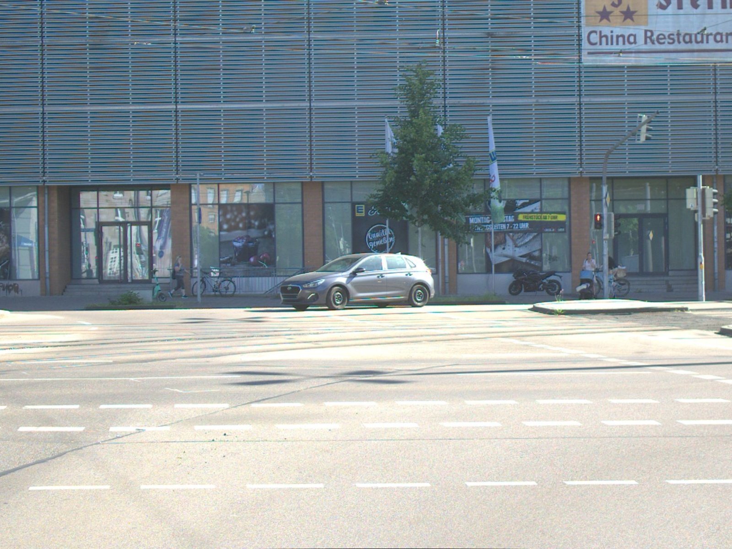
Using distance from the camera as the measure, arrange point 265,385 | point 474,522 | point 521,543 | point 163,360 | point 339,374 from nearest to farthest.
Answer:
point 521,543 → point 474,522 → point 265,385 → point 339,374 → point 163,360

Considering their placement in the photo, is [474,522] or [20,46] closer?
[474,522]

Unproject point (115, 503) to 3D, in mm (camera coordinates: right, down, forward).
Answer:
(-1519, 1386, 9551)

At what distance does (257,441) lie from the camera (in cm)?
1241

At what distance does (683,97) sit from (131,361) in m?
44.8

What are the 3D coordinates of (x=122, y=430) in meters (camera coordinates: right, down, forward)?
(-2.01, 1.29, 13.01)

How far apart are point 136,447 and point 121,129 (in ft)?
171

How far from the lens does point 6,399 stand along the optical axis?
1556 centimetres

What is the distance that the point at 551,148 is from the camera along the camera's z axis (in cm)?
6217

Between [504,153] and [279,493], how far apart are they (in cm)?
5118

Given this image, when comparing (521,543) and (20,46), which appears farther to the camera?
(20,46)

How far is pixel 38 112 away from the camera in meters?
63.2

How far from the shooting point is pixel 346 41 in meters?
62.4

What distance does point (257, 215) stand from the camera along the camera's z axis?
63.3 m

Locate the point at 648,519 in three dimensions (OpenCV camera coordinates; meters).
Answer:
(1.64, 1.41, 9.10)

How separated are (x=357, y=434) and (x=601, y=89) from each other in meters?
50.9

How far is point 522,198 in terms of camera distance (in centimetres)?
6281

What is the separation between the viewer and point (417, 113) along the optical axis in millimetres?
62278

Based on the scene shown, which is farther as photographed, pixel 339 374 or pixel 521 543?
pixel 339 374

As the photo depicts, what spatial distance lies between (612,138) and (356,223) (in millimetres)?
10742

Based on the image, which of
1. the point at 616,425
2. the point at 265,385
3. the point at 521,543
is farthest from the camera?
the point at 265,385

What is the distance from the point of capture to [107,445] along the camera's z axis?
12303 mm

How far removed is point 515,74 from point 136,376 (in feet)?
150
